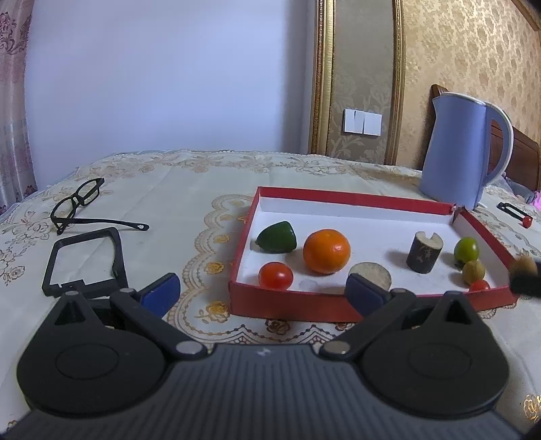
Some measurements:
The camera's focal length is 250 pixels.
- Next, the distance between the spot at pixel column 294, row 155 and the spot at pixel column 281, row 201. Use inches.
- Around 14.0 inches.
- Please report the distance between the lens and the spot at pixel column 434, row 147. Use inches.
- It's 16.7 inches away.
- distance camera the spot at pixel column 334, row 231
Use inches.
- It's 8.9 inches away.
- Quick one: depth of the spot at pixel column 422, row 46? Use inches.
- It's about 32.0 inches away.
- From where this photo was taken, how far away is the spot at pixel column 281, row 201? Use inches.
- About 12.9 inches from the camera.
